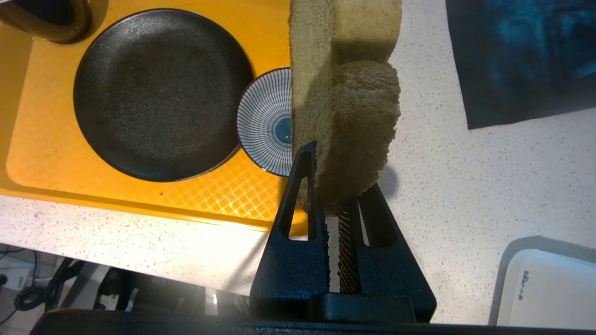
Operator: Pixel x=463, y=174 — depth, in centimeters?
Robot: 34.4 centimeters.
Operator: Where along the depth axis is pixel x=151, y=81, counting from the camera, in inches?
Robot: About 13.0 inches.
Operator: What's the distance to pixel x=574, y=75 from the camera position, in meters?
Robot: Depth: 0.350 meters.
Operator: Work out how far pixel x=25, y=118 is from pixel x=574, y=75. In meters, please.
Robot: approx 0.637 meters
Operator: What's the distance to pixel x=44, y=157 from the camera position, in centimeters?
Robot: Roughly 33.8 centimeters.
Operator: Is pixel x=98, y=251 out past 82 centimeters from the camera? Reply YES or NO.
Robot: NO
